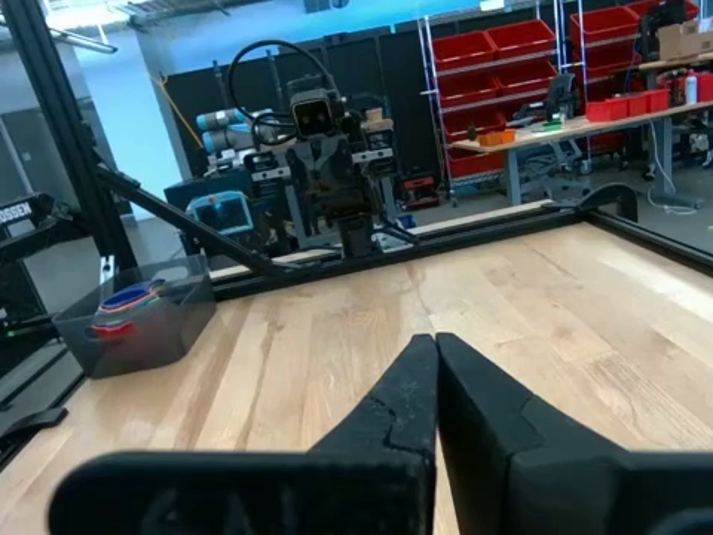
Question: Depth ordering question: the spot at pixel column 427, row 24 in front of the spot at pixel column 115, row 250 relative to the camera? Return a boolean.
Answer: False

Question: I need the actual distance from the spot at pixel column 52, row 121 to the spot at pixel column 432, row 149, not the on-screen one. In cm, please.
Answer: 284

Question: How far from the camera would you say the spot at pixel column 110, row 179 is in cm?
Answer: 73

Question: Between the spot at pixel column 493, row 216 and the spot at pixel column 52, row 121, which is nearer the lens?
Answer: spot at pixel column 52, row 121

Question: Report the depth value at the spot at pixel column 337, row 272. In cm, please.
Answer: 75

Question: distance the spot at pixel column 493, row 216 and the spot at pixel column 115, row 250
In cm, please.
Answer: 61

Question: Could you check if the spot at pixel column 432, row 149 is closer to the camera than 700 centimeters? Return a boolean.
Answer: True

Question: How far is the spot at pixel column 110, row 179 away from the spot at pixel column 427, row 24 in cm?
Answer: 292

